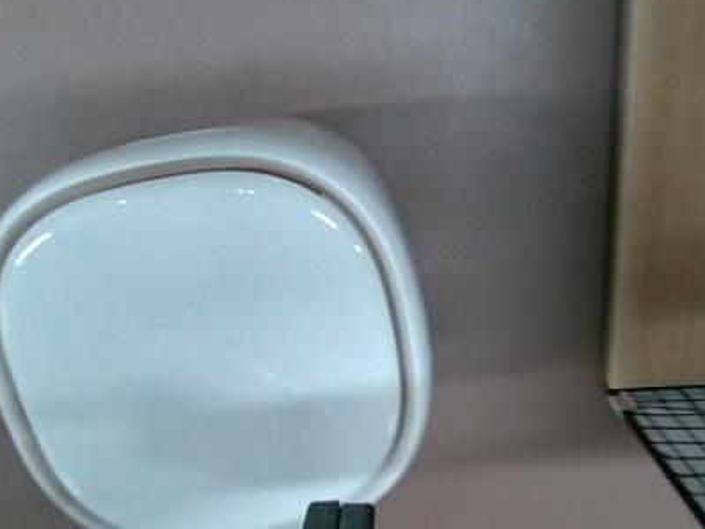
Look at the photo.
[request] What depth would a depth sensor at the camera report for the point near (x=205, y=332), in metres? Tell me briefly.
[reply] Estimated at 0.201 m.
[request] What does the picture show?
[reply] It shows a shiny white rounded-square object on a grayish-brown surface, with a wooden panel and a black wire grid at the right.
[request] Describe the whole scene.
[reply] A large, glossy white object with rounded corners and a raised rim fills much of the left side, resting against a plain grayish-brown surface. On the right are a light wooden panel and, below it, a black wire grid. Two small dark gripper tips show at the bottom edge.
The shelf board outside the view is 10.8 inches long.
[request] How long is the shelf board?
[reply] The shelf board is 10.8 inches long.
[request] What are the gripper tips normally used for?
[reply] They are normally used for grasping and holding objects.
